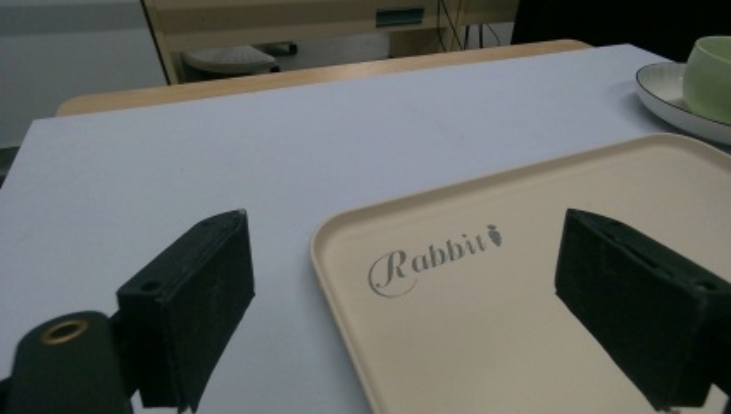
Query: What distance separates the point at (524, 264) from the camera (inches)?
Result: 9.5 in from the camera.
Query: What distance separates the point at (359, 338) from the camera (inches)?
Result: 7.8 in from the camera.
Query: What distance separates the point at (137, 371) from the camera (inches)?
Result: 2.5 in from the camera.
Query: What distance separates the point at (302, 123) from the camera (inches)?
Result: 14.5 in from the camera.
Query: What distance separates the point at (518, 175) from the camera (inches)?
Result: 12.0 in from the camera.
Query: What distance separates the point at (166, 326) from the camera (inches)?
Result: 2.4 in from the camera.
